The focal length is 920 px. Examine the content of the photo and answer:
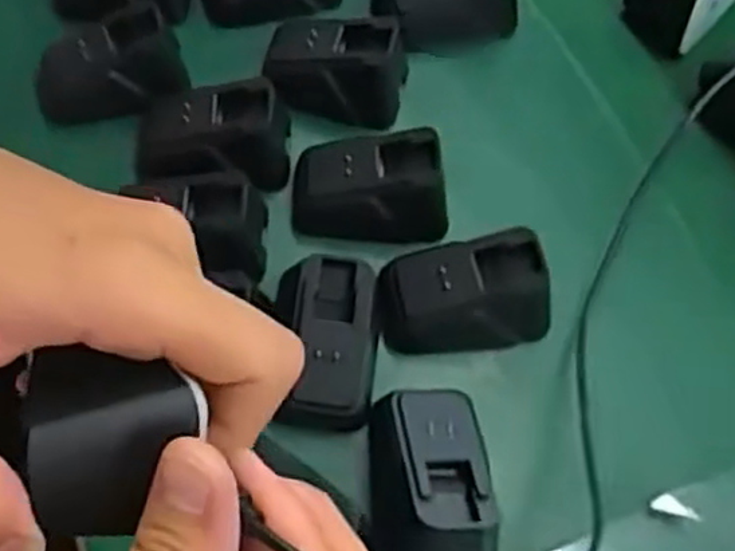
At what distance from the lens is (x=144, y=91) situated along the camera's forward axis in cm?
41.7

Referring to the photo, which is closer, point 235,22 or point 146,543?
point 146,543

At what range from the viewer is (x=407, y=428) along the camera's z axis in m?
0.363

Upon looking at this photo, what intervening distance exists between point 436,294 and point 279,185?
0.311ft

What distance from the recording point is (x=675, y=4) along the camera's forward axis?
48.0 cm

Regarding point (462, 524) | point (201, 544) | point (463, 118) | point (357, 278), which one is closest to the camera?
point (201, 544)

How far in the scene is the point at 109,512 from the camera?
8.61 inches

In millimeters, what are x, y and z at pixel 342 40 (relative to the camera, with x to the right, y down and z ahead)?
(-12, -112, 433)

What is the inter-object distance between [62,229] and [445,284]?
20.7cm

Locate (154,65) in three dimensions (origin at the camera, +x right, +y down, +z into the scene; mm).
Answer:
(-98, -97, 409)

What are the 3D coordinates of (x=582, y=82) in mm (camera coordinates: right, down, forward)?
(105, -96, 471)

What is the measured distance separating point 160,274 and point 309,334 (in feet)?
0.520

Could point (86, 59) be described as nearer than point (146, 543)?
No

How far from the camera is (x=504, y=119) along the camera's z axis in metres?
0.461

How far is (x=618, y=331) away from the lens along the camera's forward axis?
0.429m

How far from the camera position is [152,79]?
1.356 feet

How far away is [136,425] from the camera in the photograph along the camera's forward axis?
0.215m

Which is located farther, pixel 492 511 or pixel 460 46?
pixel 460 46

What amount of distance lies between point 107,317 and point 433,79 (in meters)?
0.289

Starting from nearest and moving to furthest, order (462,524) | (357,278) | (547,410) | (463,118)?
(462,524), (357,278), (547,410), (463,118)

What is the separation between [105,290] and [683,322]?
0.301m

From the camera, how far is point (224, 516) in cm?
19.8

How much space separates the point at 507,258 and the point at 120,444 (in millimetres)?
212
